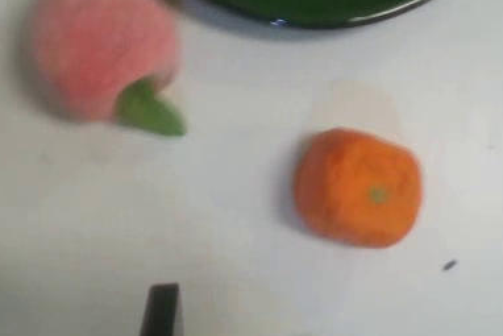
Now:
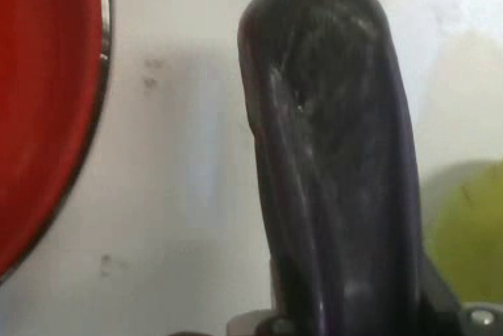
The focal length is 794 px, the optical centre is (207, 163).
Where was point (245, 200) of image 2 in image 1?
out of view
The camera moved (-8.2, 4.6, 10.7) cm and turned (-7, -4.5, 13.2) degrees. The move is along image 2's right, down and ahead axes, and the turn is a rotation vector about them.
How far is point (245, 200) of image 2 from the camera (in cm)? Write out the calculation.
In image 1: out of view, so can't triangulate
Depth by eye ≈ 30.6 cm
